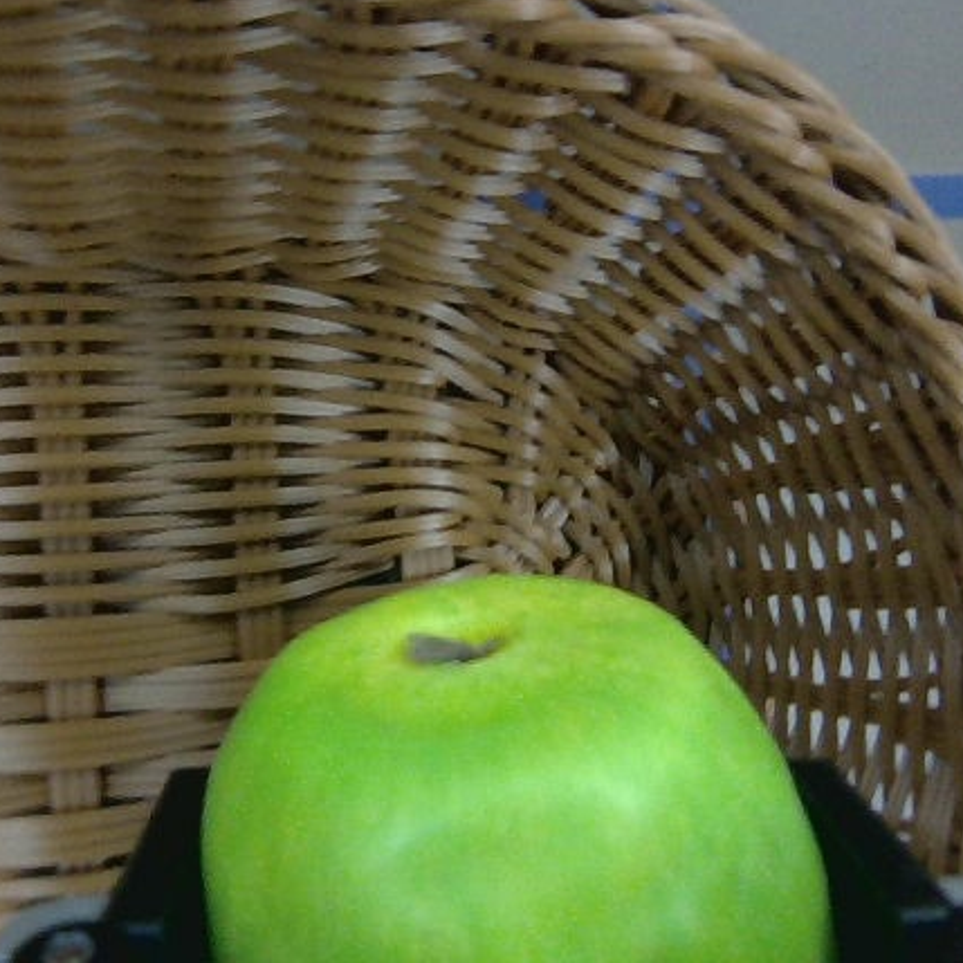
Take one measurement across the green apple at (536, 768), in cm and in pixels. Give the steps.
Real size ≈ 7.5 cm
Opposite edges: (214, 768), (786, 768)
Size in pixels = 786 - 214 = 572 px
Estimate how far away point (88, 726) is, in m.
0.184
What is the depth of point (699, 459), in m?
0.207
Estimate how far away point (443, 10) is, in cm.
14.7
